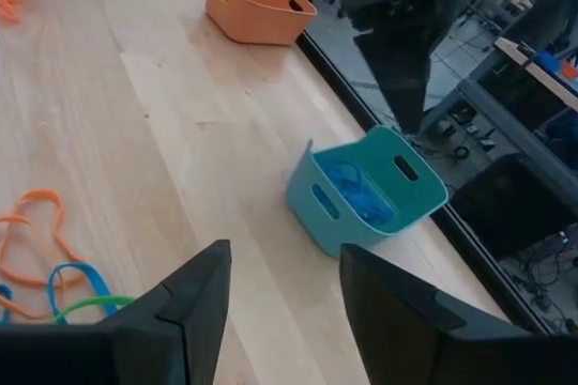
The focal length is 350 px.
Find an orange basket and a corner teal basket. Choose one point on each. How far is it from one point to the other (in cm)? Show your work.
Orange basket: pixel (261, 21), depth ≈ 45.2 cm
Corner teal basket: pixel (401, 180), depth ≈ 37.4 cm
Gap in the image plane ≈ 25.9 cm
Depth gap = 45.2 − 37.4 = 7.8 cm
Total distance = √(gap in the image plane² + depth gap²) = √(25.9² + 7.8²) = 27.0 cm
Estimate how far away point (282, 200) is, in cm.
31.6
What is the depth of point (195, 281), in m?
0.074
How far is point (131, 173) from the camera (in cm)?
26.0
